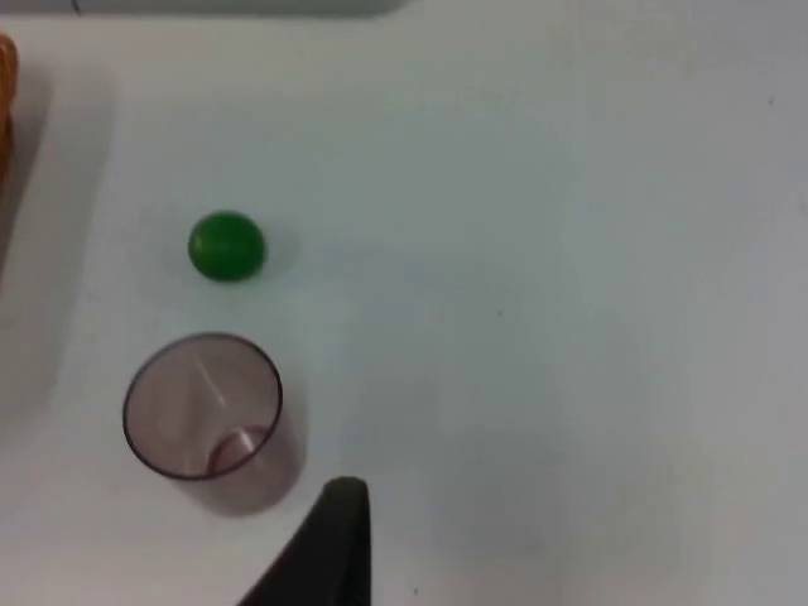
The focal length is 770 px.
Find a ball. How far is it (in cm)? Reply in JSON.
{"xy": [225, 246], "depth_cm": 45.7}
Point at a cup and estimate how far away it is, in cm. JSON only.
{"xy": [205, 418], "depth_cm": 40.8}
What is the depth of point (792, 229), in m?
0.494
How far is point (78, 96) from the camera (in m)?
0.567
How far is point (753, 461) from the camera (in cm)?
42.0
